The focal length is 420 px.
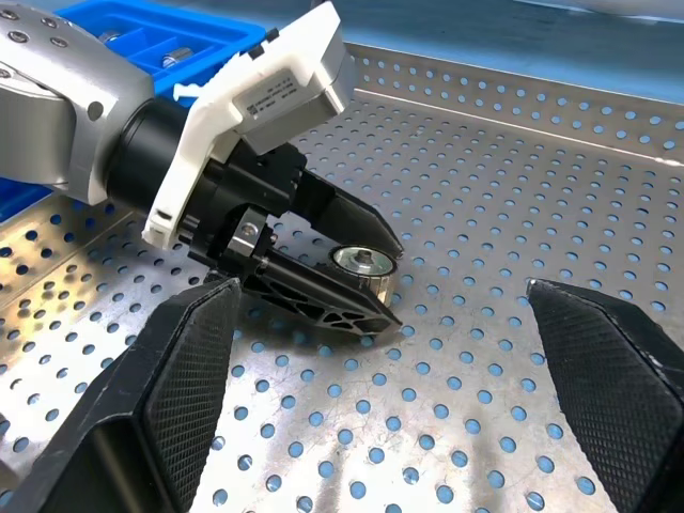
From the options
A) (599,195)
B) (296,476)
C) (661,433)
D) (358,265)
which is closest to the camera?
(661,433)

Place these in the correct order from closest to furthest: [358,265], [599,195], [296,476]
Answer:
[296,476] < [358,265] < [599,195]

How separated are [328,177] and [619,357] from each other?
0.777 ft

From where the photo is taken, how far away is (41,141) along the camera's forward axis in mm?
149

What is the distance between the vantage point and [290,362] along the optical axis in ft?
0.642

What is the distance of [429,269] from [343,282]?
0.064m

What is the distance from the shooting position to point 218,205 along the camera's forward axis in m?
0.162

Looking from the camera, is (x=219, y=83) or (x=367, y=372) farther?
(x=367, y=372)

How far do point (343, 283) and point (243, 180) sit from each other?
62 millimetres

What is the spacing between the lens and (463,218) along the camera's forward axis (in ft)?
0.839

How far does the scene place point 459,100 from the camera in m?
0.341

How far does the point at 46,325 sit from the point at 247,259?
0.432 ft

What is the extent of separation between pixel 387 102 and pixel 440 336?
23.4 centimetres

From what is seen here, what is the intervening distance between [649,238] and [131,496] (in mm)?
276

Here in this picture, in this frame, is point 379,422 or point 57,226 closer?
point 379,422

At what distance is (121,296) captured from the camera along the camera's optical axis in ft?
0.750

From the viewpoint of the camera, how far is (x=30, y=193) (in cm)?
23.1

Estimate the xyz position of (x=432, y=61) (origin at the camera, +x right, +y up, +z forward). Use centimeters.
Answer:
(7.8, 15.5, 33.7)

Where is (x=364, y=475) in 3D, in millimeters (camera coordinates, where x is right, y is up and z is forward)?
(12, -86, 162)

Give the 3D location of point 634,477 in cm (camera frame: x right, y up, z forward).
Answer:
(4.8, -3.6, 6.6)

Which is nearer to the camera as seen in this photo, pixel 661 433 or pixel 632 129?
pixel 661 433

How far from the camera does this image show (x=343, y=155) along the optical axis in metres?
0.307

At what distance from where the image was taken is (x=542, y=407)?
176mm
